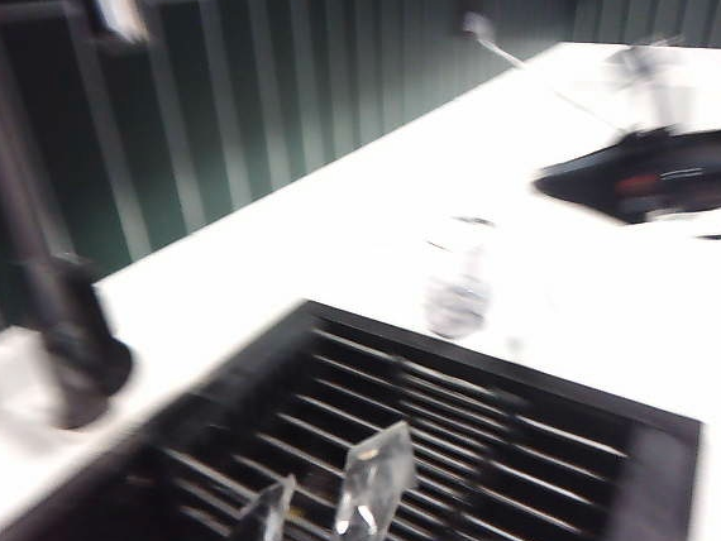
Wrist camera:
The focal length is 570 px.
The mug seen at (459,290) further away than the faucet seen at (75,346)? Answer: Yes
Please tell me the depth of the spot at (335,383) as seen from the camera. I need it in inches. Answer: 23.4 inches
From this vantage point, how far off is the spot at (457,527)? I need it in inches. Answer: 17.5 inches
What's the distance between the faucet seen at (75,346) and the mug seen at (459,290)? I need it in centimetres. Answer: 38.7 centimetres
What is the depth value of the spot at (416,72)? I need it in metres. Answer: 1.013 metres
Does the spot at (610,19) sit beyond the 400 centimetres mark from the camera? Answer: No
